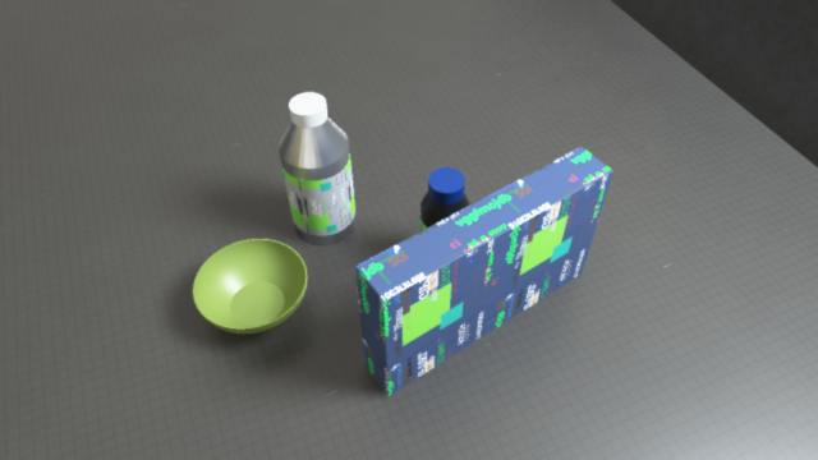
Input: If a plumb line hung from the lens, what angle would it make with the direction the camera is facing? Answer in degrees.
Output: 42 deg
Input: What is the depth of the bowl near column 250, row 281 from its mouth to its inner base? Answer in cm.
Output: 3 cm
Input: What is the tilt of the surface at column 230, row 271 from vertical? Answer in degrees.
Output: 42 deg
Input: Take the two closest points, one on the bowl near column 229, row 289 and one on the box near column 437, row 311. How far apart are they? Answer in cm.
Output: 7 cm
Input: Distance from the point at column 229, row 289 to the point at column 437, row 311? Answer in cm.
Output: 21 cm
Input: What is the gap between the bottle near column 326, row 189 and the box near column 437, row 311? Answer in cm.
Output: 13 cm
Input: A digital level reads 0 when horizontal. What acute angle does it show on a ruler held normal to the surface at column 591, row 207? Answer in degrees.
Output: 0 deg
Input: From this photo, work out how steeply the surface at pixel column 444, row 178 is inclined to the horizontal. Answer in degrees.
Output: 0 deg
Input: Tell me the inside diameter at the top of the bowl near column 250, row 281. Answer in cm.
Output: 9 cm
